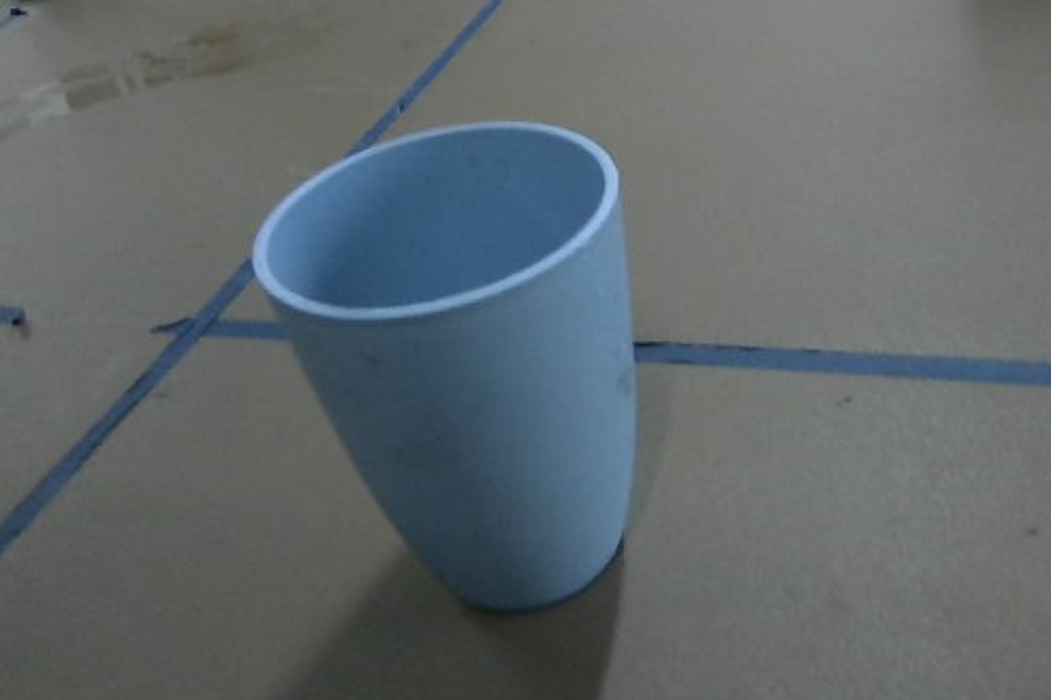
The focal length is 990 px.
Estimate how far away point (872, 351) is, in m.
0.314
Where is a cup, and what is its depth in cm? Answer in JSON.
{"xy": [441, 274], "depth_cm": 26.7}
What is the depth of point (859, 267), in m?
0.350
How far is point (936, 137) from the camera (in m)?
0.414
